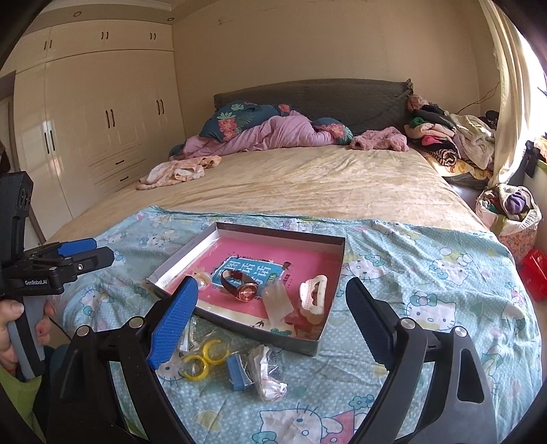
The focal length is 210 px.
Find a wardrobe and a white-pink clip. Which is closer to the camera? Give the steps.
Wardrobe: pixel (112, 125), depth ≈ 161.5 cm
White-pink clip: pixel (312, 290), depth ≈ 28.5 cm
Depths: 28.5 < 161.5
Closer: white-pink clip
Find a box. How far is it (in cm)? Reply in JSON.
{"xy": [259, 252], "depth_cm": 42.4}
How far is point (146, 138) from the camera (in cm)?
211.3
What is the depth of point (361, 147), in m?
1.228
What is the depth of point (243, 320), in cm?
27.8
